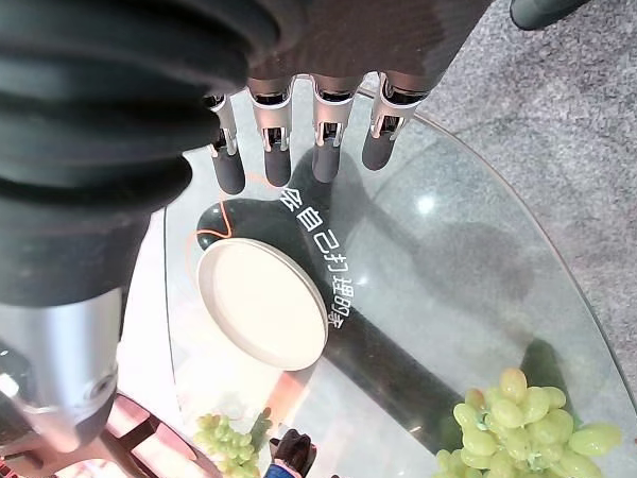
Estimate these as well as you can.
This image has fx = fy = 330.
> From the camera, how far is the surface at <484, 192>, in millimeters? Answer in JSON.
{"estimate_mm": 272}
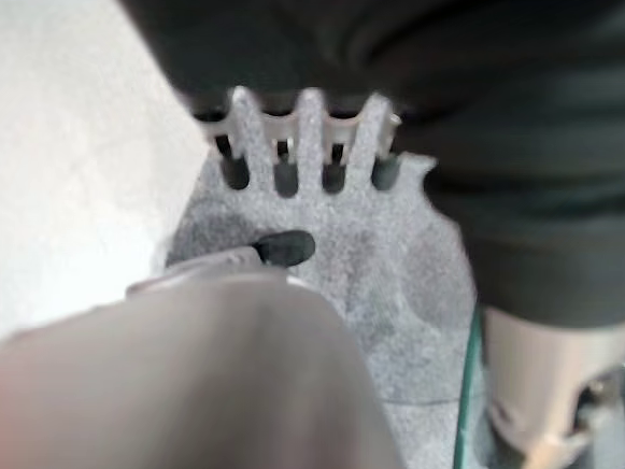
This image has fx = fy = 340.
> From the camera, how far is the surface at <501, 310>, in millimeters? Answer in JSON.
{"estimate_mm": 127}
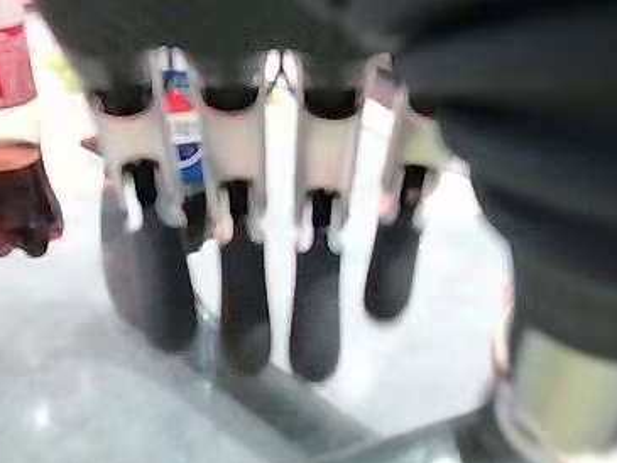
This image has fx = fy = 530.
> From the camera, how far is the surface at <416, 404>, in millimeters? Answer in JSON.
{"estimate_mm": 314}
